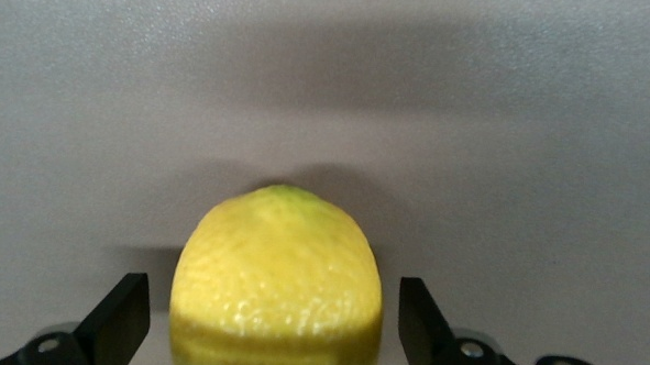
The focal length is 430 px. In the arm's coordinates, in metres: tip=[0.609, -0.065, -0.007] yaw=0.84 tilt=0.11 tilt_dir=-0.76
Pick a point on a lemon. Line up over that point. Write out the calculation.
Lemon: pixel (277, 280)
Where the gripper would land: (274, 297)
Error right in the picture ~ 0.006 m
Error up in the picture ~ 0.039 m
Picture right, in the arm's axes = (cos(yaw), sin(yaw)) = (cos(0.84), sin(0.84)) = (0.667, 0.745)
Picture up, in the arm's axes = (-sin(yaw), cos(yaw)) = (-0.745, 0.667)
Move = error right * picture right + error up * picture up = 0.006 * (0.667, 0.745) + 0.039 * (-0.745, 0.667) = (-0.025, 0.030) m
New position = tip + move = (0.609, -0.065) + (-0.025, 0.030) = (0.584, -0.035) m
Length of the move = sqrt((-0.025)**2 + 0.030**2) = 0.039 m
Lined up already (within 0.02 m)? 0.039 >= 0.02, so no
